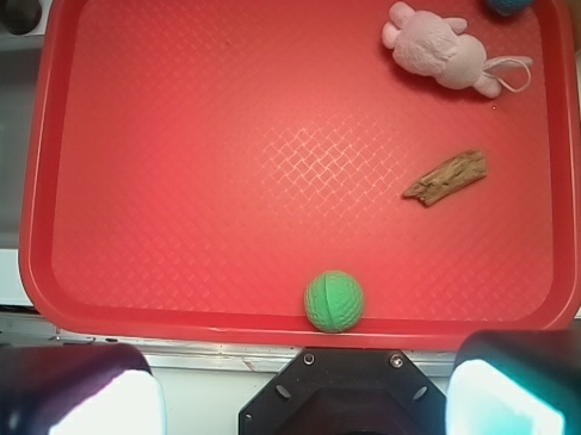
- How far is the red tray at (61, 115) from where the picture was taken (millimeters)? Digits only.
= 307
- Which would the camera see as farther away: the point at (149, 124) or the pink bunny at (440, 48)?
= point at (149, 124)
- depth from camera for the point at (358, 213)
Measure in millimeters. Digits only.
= 290
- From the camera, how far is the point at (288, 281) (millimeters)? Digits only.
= 286
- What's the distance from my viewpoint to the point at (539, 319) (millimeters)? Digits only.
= 271
